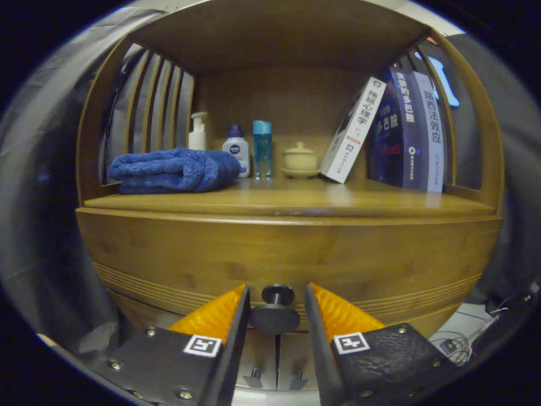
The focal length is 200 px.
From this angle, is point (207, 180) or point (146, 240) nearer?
point (146, 240)

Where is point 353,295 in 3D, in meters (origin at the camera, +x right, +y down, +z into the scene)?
(0.071, 0.091, 0.144)

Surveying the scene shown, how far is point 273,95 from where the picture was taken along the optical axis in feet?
1.495

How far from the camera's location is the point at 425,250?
0.433 ft

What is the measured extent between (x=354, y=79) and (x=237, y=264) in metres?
0.579

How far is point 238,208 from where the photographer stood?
0.157 metres

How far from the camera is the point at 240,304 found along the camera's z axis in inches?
4.24

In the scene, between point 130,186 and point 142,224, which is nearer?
point 142,224

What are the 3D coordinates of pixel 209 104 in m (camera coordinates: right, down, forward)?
(-0.174, -0.322, 0.479)

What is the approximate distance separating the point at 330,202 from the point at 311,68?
0.503m

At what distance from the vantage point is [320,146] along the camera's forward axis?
1.559 feet

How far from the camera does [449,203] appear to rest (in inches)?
6.24

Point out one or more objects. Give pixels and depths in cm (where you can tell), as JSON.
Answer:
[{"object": "folded blue towel", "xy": [173, 170], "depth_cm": 21.7}, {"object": "round dark knob", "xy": [277, 304]}, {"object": "blue bottle", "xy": [262, 149], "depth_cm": 41.1}, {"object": "pump bottle", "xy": [198, 132], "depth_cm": 42.1}, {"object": "small lidded cup", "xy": [300, 158], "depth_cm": 37.9}, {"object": "white lotion bottle", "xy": [236, 147], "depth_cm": 42.8}]

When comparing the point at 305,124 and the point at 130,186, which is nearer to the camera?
the point at 130,186

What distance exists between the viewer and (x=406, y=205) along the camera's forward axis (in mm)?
152

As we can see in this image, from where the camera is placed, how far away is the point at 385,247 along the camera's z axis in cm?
13.5

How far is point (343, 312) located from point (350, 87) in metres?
0.571

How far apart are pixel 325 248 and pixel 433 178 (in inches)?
9.97
